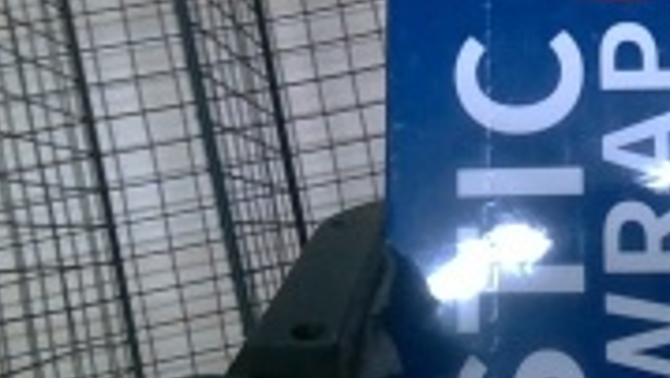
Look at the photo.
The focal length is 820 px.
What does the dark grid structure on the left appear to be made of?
It appears to be made of metal wire.
I'm wondering how far the long blue plastic wrap box at pixel (578, 226) is from the surface at (660, 271).
0.9 centimetres
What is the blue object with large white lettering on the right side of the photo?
A box of plastic wrap
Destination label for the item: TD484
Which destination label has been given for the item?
TD484
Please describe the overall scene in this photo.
A blue package with large white letters fills the right side of the view, with a bright glare reflecting off its surface. A dark gripper part is positioned beside it near the bottom centre. Dark wire grids stand on the left in front of a pale background.
The long blue plastic wrap box at pixel (578, 226) is how far from the camera?
7.5 centimetres
Estimate, in the real 3D scene, the distance from the surface at (409, 218) to the surface at (207, 215).
26.9 centimetres
